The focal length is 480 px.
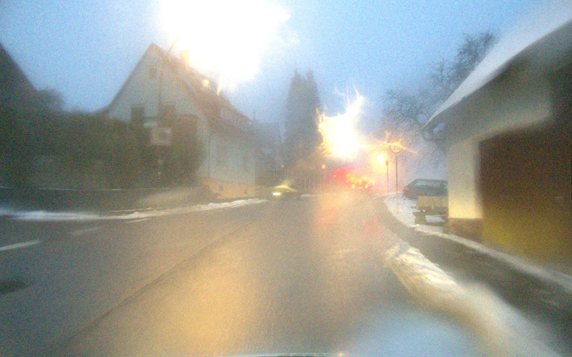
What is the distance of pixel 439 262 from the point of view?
8478 millimetres

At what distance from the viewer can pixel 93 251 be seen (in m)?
9.96

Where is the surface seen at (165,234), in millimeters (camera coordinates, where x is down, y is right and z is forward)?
(1494, -3341, 12811)

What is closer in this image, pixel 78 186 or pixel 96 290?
pixel 96 290

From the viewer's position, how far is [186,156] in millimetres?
26326

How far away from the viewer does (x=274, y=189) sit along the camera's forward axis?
1374 inches

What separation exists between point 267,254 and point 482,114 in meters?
5.56

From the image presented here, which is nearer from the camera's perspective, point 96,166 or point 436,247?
point 436,247

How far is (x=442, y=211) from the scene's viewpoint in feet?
51.2

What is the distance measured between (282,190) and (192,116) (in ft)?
26.8

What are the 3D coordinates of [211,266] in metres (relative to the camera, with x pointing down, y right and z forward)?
(1.51, -1.38, 8.36)

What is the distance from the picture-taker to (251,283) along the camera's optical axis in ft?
23.1

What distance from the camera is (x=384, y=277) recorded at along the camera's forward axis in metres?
7.63

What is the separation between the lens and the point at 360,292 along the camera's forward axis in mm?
6690

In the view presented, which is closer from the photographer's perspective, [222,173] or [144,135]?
[144,135]

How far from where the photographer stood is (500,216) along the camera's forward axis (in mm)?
9884

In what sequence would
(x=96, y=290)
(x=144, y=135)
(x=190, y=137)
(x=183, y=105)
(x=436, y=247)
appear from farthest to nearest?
(x=183, y=105)
(x=190, y=137)
(x=144, y=135)
(x=436, y=247)
(x=96, y=290)

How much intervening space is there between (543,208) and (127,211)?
15.3 metres

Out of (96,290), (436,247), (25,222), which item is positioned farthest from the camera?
(25,222)

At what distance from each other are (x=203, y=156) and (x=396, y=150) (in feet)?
39.0

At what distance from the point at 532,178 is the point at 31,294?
321 inches

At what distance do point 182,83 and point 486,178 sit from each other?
25443 millimetres

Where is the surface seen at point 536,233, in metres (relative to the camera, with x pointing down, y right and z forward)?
(0.98, 4.33, 8.45)
